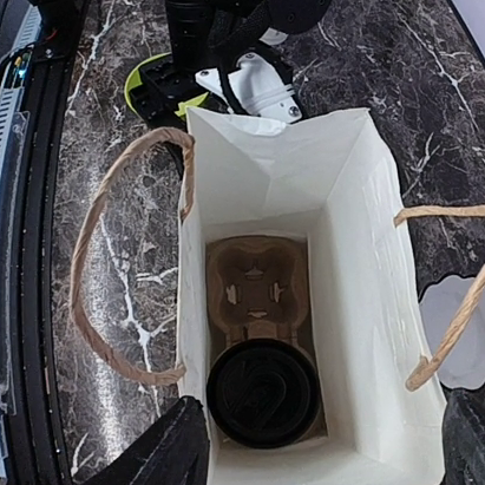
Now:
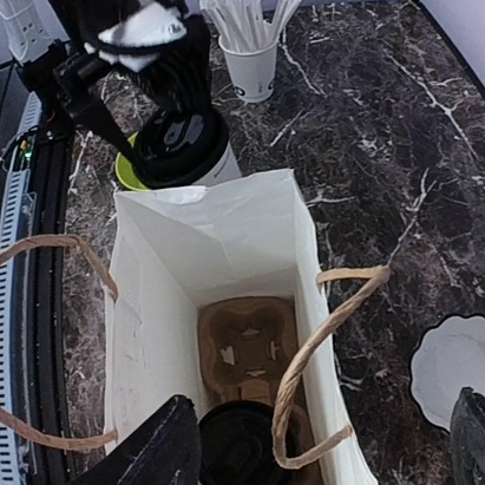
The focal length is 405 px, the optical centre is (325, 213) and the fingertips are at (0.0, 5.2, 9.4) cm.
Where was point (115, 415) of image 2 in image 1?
[181, 347]
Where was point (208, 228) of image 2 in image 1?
[268, 163]
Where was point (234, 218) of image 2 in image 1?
[295, 156]
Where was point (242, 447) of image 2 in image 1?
[263, 388]
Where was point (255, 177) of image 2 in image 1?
[334, 115]
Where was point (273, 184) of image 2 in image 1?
[346, 123]
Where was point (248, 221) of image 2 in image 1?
[306, 159]
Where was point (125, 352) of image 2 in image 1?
[185, 277]
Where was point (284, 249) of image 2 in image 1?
[322, 191]
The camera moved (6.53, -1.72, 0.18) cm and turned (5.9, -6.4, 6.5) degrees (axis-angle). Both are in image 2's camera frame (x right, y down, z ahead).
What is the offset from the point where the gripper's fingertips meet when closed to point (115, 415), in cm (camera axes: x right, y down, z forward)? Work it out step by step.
Same point in image 1: (181, 347)
Lens distortion: too large to triangulate
Estimated depth ≈ 16.2 cm
Right of the camera ≈ -10.3 cm
Down from the camera ≈ 9.9 cm
Offset = (right, down, depth) - fingertips = (-10.3, 9.9, 16.2) - (0.0, 5.2, 9.4) = (-10.3, 4.7, 6.8) cm
Between the fingers? no
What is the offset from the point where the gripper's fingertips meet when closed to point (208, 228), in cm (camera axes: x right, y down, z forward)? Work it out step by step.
Same point in image 1: (268, 163)
Lens distortion: small
Corrected for the turn = (268, 163) rotated by (-5.9, 6.4, -6.5) degrees = (311, 209)
Parallax in x = 311 - 208 = 103 px
Pixels from centre = 311 - 325 = -14 px
Depth = (focal length · move right - pixels from centre · move ahead) / parallax = (405 · 6.53 - (-14) · 0.18) / 103 = (2644.65 - (-2.52)) / 103 = 2647.17 / 103 = 25.7 cm
Right of the camera ≈ -7.6 cm
Down from the camera ≈ 1.0 cm
Offset = (right, down, depth) - fingertips = (-7.6, 1.0, 25.7) - (0.0, 5.2, 9.4) = (-7.6, -4.2, 16.3) cm
Between the fingers? no
